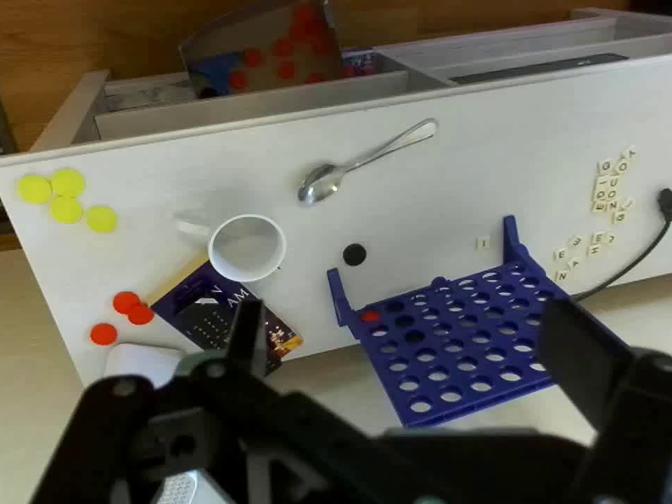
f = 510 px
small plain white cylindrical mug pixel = (x=247, y=246)
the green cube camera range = not found
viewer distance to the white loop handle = 536 mm
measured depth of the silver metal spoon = 628 mm
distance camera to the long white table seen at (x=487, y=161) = 683 mm
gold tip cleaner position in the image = no gold tip cleaner in this image
